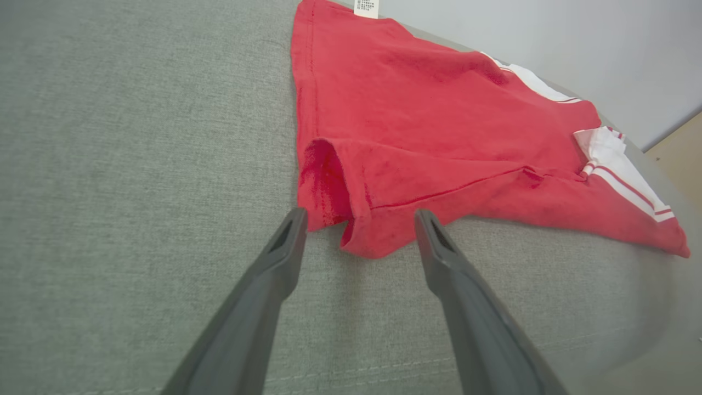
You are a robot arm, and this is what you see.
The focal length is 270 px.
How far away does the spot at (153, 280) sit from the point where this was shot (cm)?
Roughly 10.7 cm from the viewpoint.
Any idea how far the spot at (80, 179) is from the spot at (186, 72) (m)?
About 0.089 m apart.
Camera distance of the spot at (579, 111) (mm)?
Somewhere near 337 mm.
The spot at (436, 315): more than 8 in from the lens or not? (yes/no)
no
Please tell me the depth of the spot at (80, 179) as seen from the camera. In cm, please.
Somewhere near 11.4 cm.
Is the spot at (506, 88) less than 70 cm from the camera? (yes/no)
yes
